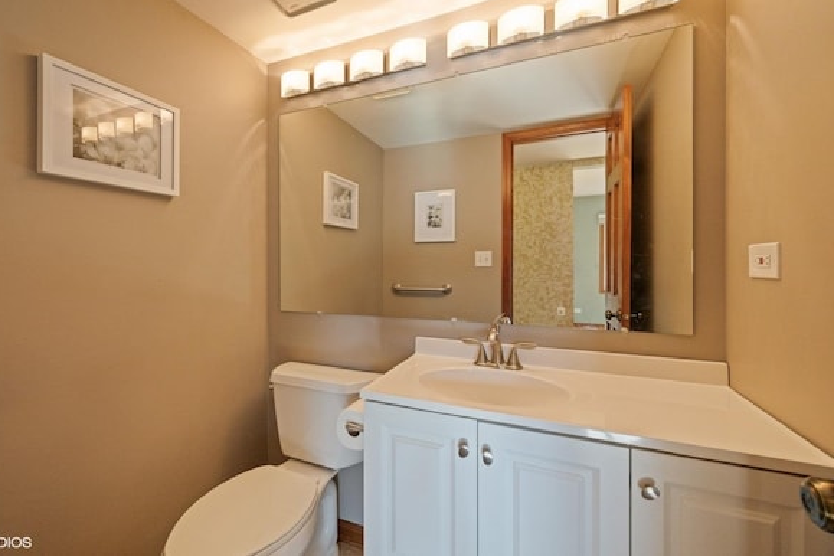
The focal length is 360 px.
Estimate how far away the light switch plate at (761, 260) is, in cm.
90.8
